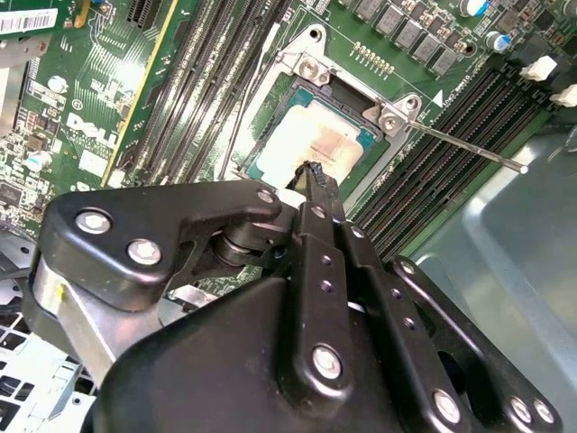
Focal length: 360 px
The point at (120,319) and the cpu at (306,145): distance? Round it. Roughly 0.13 m in a straight line.
Depth comparison between the point at (120,319) and the cpu at (306,145): which is farther? That would be the cpu at (306,145).
Distance of the point at (401,240) from the lens? Round it. Around 0.21 m.
How far are the point at (527,419) and the point at (401,240) from each other? Round it. They're about 0.14 m apart.
What distance separates the point at (450,250) from the camera? Round it. Roughly 0.20 m.
What's the depth to the point at (115,78)? Round it. Roughly 0.17 m.
In this image, which is closer: the point at (184,55) or the point at (527,419)? Pretty sure it's the point at (527,419).
